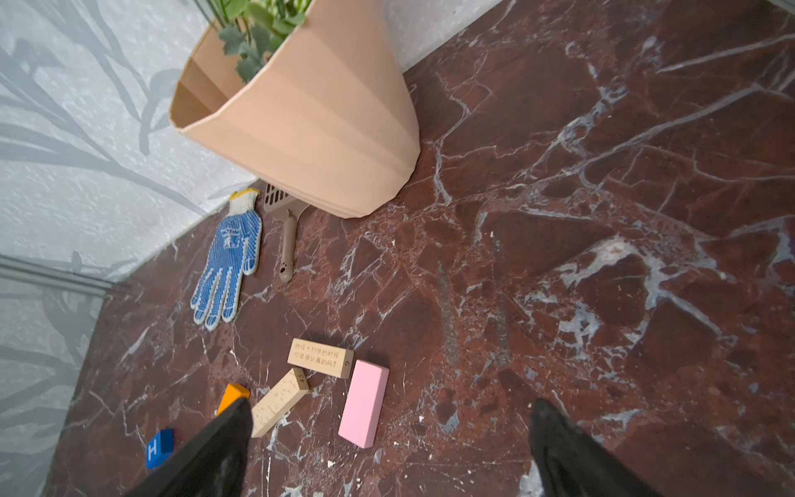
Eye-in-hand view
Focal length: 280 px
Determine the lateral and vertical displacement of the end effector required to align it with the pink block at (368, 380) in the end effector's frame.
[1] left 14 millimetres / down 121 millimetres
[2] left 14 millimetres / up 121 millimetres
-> 1
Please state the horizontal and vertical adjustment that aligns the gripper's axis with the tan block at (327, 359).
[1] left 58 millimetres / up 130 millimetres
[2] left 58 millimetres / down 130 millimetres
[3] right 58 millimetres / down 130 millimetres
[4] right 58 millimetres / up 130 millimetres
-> 2
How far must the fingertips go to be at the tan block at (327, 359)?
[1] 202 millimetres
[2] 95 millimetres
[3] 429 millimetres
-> 1
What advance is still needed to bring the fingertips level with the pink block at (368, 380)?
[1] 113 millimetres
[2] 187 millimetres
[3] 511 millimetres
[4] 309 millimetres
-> 1
